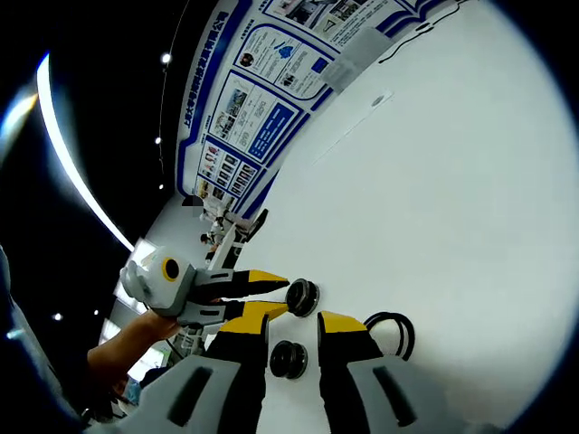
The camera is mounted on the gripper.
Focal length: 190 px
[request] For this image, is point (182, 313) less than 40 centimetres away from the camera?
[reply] yes
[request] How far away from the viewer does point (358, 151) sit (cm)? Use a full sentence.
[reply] From the viewpoint of this photo, point (358, 151) is 29.6 centimetres away.
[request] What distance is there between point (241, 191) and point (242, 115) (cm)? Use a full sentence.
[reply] From point (241, 191) to point (242, 115) it is 157.2 centimetres.
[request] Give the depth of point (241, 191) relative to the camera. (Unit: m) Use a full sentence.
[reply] The distance from the camera to point (241, 191) is 3.472 metres.
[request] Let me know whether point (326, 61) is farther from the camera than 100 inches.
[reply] no
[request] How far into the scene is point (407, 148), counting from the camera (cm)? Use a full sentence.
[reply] Seen from the camera, point (407, 148) lies at a depth of 18.1 centimetres.
